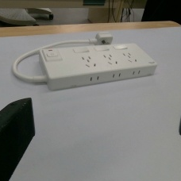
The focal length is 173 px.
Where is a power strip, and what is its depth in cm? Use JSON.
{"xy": [99, 65], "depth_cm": 30.3}
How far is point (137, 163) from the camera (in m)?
0.21
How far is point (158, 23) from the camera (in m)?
0.64
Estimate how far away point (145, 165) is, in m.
0.21
